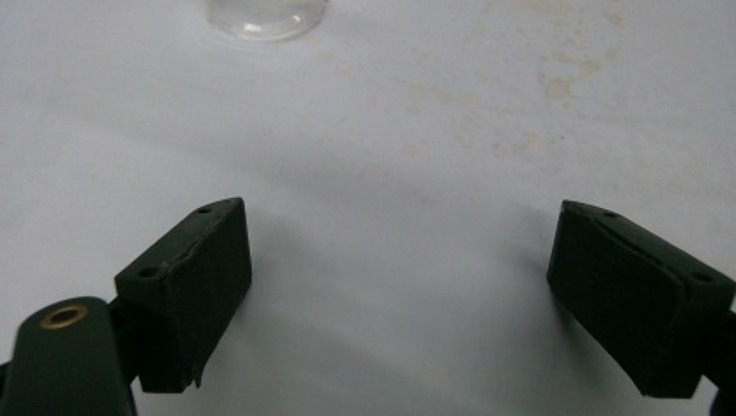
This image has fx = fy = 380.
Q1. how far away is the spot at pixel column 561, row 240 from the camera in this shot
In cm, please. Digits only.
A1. 8.6

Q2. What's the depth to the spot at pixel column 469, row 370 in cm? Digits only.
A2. 9.2

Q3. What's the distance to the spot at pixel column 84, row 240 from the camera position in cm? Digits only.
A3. 10.6

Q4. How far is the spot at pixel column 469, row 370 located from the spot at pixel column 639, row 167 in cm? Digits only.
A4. 8.6

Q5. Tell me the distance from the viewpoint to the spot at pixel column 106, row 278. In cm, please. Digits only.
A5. 10.2

